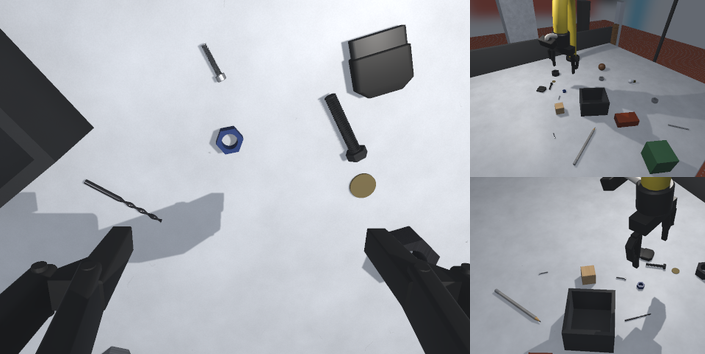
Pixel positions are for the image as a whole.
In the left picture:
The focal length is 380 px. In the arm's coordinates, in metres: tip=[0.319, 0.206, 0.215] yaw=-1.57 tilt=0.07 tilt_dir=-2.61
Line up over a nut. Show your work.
Nut: at (230, 148)
Going straight down, the gripper lands at: (234, 149)
Offset right in the picture ≈ -0.003 m
Offset up in the picture ≈ 0.003 m
Picture right, in the arm's axes = (cos(yaw), sin(yaw)) = (cos(-1.57), sin(-1.57)) = (0.001, -1.000)
Picture up, in the arm's axes = (-sin(yaw), cos(yaw)) = (1.000, 0.001)
Move = offset right × picture right + offset up × picture up = -0.003 × (0.001, -1.000) + 0.003 × (1.000, 0.001) = (0.003, 0.003) m
Goal = tip + move = (0.319, 0.206) + (0.003, 0.003) = (0.322, 0.209) m
Length of the move = √(0.003² + 0.003²) = 0.004 m
Lined up before the move (within 0.02 m)? 0.004 < 0.02, so yes
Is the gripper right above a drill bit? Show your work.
Drill bit: at (120, 199)
Going straight down, the gripper lands at: (234, 149)
Offset right in the picture ≈ -0.080 m
Offset up in the picture ≈ -0.035 m
Picture right, in the arm's axes = (cos(yaw), sin(yaw)) = (cos(-1.57), sin(-1.57)) = (0.001, -1.000)
Picture up, in the arm's axes = (-sin(yaw), cos(yaw)) = (1.000, 0.001)
Move = offset right × picture right + offset up × picture up = -0.080 × (0.001, -1.000) + (-0.035) × (1.000, 0.001) = (-0.035, 0.080) m
Goal = tip + move = (0.319, 0.206) + (-0.035, 0.080) = (0.284, 0.286) m
Length of the move = √((-0.035)² + 0.080²) = 0.087 m
Lined up (within 0.02 m)? 0.087 ≥ 0.02, so no
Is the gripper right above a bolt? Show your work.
Bolt: at (214, 64)
Going straight down, the gripper lands at: (234, 149)
Offset right in the picture ≈ -0.014 m
Offset up in the picture ≈ 0.057 m
Picture right, in the arm's axes = (cos(yaw), sin(yaw)) = (cos(-1.57), sin(-1.57)) = (0.001, -1.000)
Picture up, in the arm's axes = (-sin(yaw), cos(yaw)) = (1.000, 0.001)
Move = offset right × picture right + offset up × picture up = -0.014 × (0.001, -1.000) + 0.057 × (1.000, 0.001) = (0.057, 0.014) m
Goal = tip + move = (0.319, 0.206) + (0.057, 0.014) = (0.376, 0.220) m
Length of the move = √(0.057² + 0.014²) = 0.059 m
Lined up (within 0.02 m)? 0.059 ≥ 0.02, so no
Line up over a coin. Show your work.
Coin: at (362, 185)
Going straight down, the gripper lands at: (234, 149)
Offset right in the picture ≈ 0.093 m
Offset up in the picture ≈ -0.026 m
Picture right, in the arm's axes = (cos(yaw), sin(yaw)) = (cos(-1.57), sin(-1.57)) = (0.001, -1.000)
Picture up, in the arm's axes = (-sin(yaw), cos(yaw)) = (1.000, 0.001)
Move = offset right × picture right + offset up × picture up = 0.093 × (0.001, -1.000) + (-0.026) × (1.000, 0.001) = (-0.026, -0.093) m
Goal = tip + move = (0.319, 0.206) + (-0.026, -0.093) = (0.293, 0.113) m
Length of the move = √((-0.026)² + (-0.093)²) = 0.097 m
Lined up before the move (within 0.02 m)? 0.097 ≥ 0.02, so no
